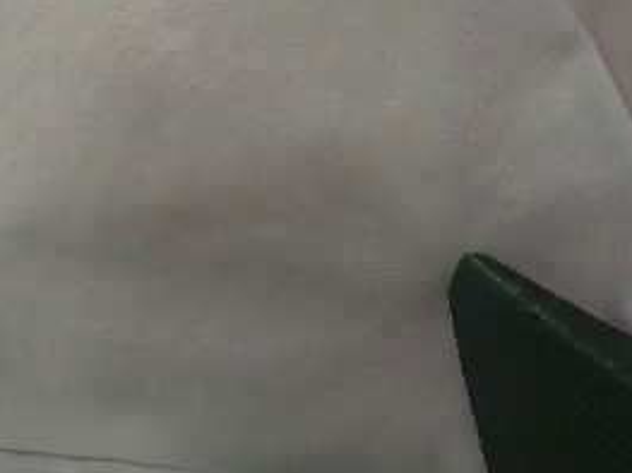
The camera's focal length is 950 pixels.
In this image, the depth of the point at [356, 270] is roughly 6.1 inches.
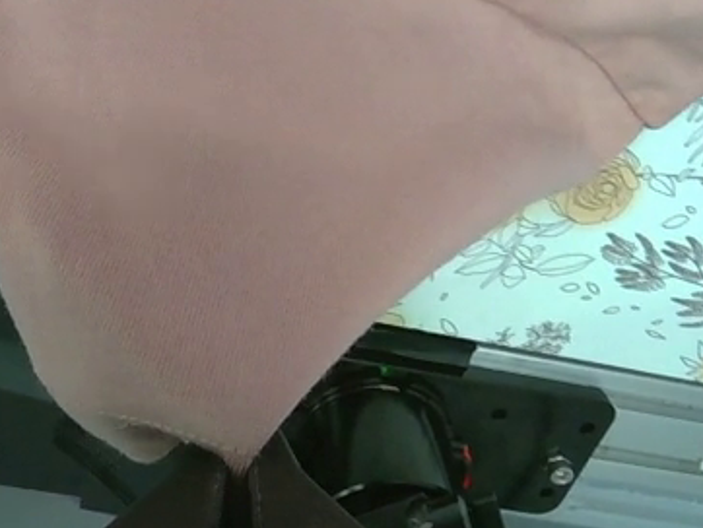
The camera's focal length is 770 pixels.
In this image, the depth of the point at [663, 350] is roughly 12.8 inches.
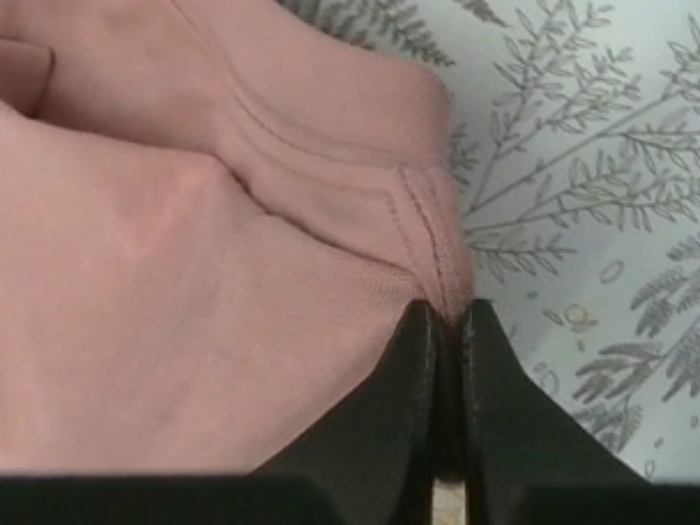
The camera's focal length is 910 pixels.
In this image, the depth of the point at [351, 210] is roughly 7.4 inches.
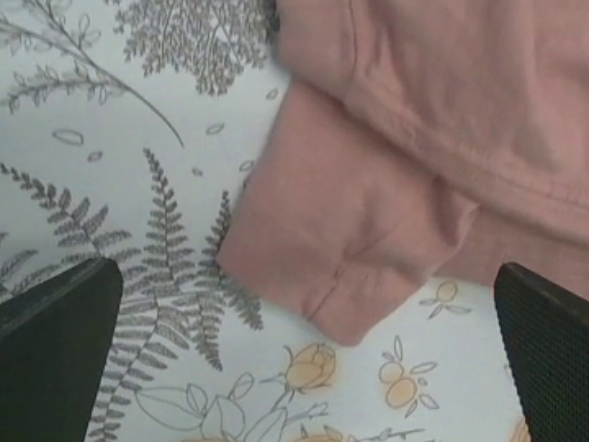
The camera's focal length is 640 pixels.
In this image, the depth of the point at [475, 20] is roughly 6.8 inches.
